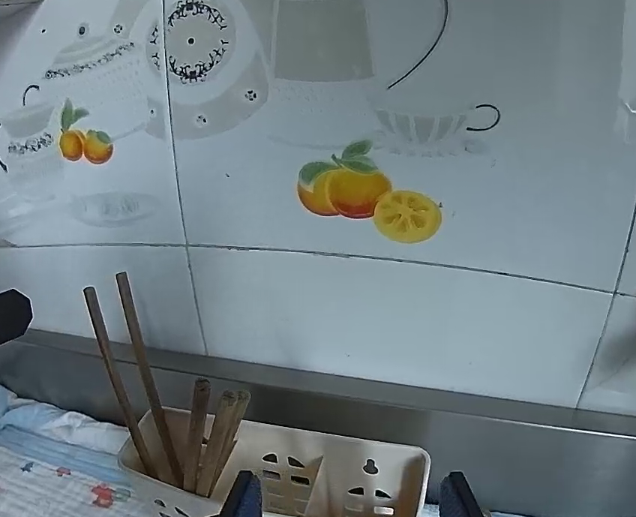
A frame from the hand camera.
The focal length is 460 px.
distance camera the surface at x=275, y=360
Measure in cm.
39.0
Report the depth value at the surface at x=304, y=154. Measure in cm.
31.3
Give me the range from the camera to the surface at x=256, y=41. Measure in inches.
11.4
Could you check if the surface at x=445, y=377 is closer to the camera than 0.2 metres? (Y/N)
N
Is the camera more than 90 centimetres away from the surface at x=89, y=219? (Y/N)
N
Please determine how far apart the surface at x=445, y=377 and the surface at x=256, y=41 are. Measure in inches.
11.3
